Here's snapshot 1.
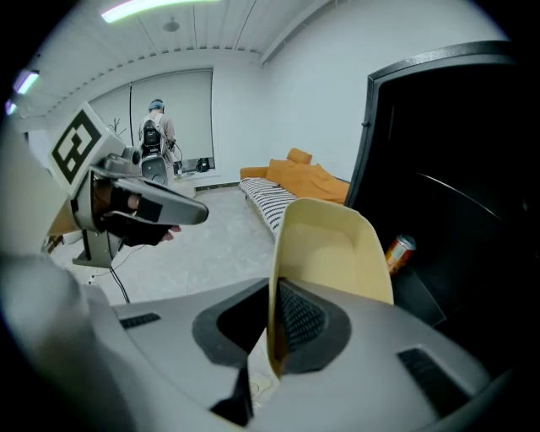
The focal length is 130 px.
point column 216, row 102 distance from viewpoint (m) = 1.87
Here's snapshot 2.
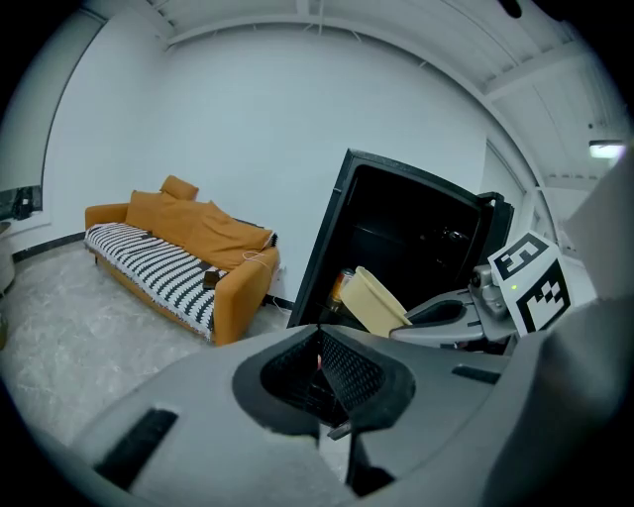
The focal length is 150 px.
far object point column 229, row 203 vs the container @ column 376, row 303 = point column 229, row 203
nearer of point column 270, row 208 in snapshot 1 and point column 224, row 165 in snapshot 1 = point column 270, row 208 in snapshot 1
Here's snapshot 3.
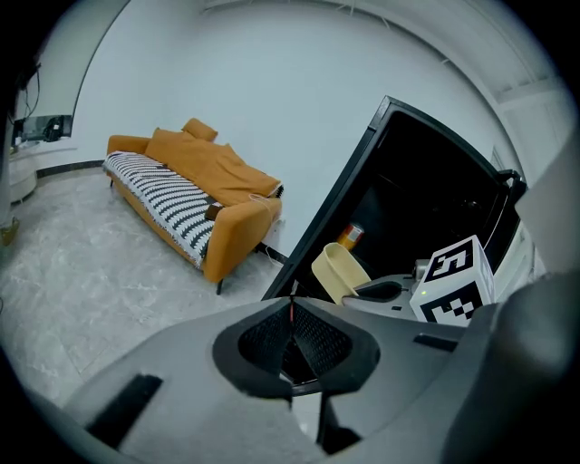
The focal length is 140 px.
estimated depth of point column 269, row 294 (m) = 0.43
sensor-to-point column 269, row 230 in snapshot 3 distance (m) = 1.16
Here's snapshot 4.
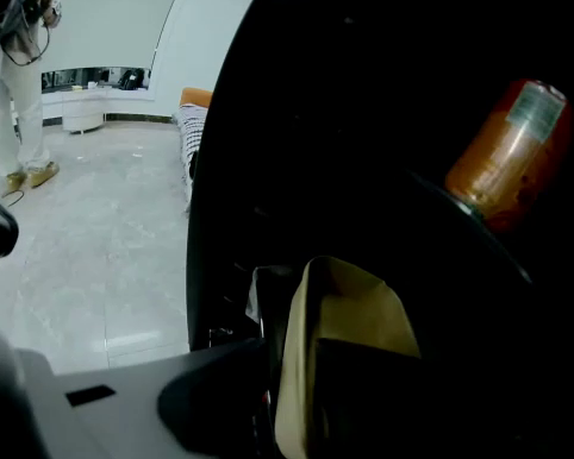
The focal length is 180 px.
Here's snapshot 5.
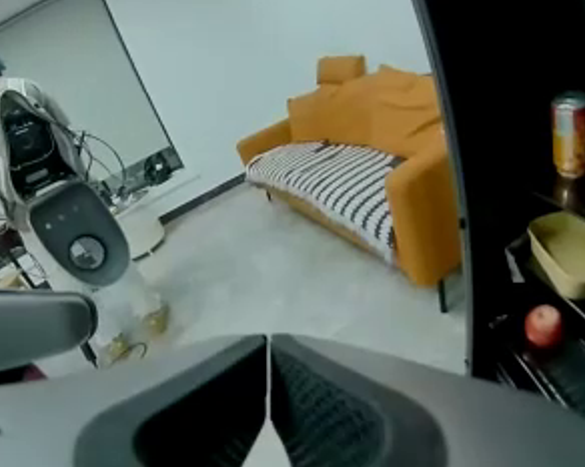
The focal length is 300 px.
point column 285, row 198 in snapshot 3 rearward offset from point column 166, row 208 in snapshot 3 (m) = 0.49
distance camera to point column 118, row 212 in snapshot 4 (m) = 0.68
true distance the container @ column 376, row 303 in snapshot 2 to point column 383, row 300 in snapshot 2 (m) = 0.01
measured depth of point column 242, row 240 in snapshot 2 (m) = 0.87
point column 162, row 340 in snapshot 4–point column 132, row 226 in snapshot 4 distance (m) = 0.54
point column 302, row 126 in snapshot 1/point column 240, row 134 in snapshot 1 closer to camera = point column 302, row 126 in snapshot 1
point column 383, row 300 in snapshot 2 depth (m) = 0.16
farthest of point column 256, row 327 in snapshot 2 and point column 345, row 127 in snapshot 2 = point column 256, row 327 in snapshot 2
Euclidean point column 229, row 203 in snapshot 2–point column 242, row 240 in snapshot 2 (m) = 0.39
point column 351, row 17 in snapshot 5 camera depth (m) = 1.30
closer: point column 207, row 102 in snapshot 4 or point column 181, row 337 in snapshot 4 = point column 181, row 337 in snapshot 4
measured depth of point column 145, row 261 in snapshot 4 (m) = 0.58
